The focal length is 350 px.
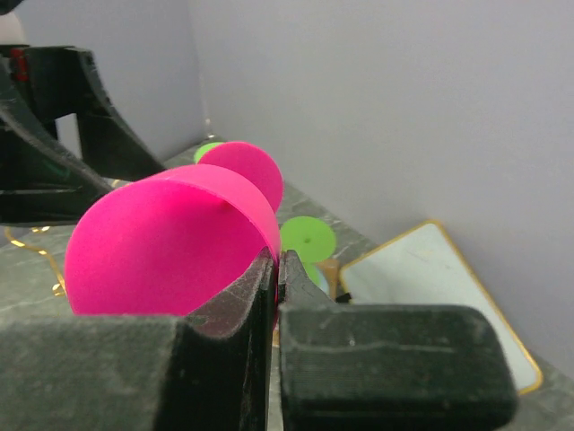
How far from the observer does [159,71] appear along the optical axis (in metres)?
0.81

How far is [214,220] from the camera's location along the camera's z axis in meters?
0.20

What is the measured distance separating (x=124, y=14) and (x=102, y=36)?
0.199ft

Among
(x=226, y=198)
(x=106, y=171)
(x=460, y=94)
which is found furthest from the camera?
(x=460, y=94)

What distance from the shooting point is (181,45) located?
0.81 meters

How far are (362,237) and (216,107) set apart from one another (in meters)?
0.51

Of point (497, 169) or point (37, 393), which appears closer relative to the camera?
point (37, 393)

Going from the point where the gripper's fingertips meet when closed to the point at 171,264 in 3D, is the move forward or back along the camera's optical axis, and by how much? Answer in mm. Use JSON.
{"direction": "forward", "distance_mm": 34}

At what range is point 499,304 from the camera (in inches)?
25.26

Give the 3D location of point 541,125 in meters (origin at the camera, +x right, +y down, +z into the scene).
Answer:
(0.316, -0.112, 0.445)

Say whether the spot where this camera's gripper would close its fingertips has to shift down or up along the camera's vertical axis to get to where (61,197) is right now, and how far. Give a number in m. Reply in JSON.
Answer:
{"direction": "up", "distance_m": 0.026}

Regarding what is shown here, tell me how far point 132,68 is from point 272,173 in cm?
63.7

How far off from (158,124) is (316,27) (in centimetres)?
48.4

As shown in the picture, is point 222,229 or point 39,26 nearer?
point 222,229

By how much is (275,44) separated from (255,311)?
2.261 feet

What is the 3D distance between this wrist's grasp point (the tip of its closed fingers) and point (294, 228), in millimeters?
320

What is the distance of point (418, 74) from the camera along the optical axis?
520 millimetres

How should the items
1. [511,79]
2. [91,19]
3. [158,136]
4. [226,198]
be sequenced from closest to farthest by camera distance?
1. [226,198]
2. [511,79]
3. [91,19]
4. [158,136]

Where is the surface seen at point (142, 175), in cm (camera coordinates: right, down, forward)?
(-13.1, -3.2, 30.3)

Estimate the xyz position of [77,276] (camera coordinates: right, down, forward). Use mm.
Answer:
(-89, 26, 144)

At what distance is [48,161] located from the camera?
214 millimetres

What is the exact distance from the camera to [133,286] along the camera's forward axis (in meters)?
0.17

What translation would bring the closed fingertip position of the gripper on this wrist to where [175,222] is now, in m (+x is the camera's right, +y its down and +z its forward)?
(-0.060, -0.012, 0.038)

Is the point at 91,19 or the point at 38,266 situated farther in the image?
the point at 38,266

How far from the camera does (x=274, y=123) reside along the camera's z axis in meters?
0.81

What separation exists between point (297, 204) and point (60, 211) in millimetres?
641

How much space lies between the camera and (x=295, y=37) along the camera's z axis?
0.64 metres
